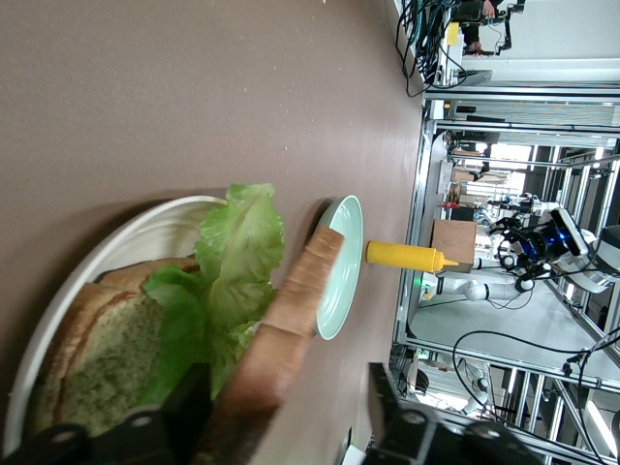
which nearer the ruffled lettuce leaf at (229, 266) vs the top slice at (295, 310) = top slice
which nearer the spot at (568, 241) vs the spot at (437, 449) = spot at (437, 449)
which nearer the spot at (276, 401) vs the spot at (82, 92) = spot at (276, 401)
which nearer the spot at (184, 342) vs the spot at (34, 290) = spot at (34, 290)
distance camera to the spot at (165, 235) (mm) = 222
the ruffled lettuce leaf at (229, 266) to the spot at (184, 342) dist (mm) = 49
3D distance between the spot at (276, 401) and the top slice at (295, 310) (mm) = 40
